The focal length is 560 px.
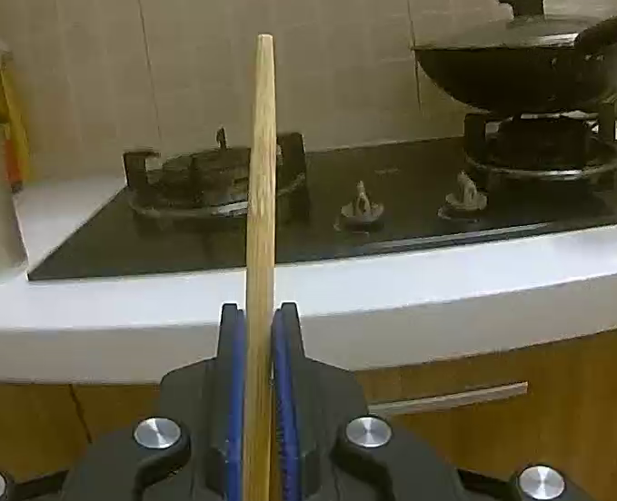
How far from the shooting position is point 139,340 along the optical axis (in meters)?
0.390

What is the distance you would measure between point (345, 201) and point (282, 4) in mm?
440

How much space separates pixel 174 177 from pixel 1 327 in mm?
312

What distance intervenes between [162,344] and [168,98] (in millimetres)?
620

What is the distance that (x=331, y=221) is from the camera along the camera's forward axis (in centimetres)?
53.8

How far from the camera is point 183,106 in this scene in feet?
2.979

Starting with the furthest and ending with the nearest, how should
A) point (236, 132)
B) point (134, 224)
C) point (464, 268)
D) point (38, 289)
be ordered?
point (236, 132)
point (134, 224)
point (38, 289)
point (464, 268)

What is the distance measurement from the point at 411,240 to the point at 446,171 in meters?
0.227

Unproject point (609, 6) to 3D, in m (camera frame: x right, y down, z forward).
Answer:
(0.561, -0.423, 0.843)

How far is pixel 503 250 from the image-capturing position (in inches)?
17.42

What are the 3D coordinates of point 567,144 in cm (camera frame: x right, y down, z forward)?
(31.4, -11.9, 61.4)

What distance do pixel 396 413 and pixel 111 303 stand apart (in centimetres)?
23.8

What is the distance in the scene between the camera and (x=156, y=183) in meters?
0.680

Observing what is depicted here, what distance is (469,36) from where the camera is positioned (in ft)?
1.960

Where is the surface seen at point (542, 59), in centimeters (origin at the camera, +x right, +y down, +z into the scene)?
(24.8, -19.1, 52.1)

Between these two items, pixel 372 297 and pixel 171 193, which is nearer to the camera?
pixel 372 297

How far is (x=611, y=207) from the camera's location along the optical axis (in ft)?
1.594

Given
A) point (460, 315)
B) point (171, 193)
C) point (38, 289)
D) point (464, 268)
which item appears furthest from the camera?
point (171, 193)

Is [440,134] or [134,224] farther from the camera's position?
[440,134]

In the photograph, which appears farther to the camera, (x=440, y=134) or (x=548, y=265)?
(x=440, y=134)

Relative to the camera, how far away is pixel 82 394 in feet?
1.392

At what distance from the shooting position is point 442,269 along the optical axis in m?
0.424

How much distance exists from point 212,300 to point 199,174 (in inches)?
10.34
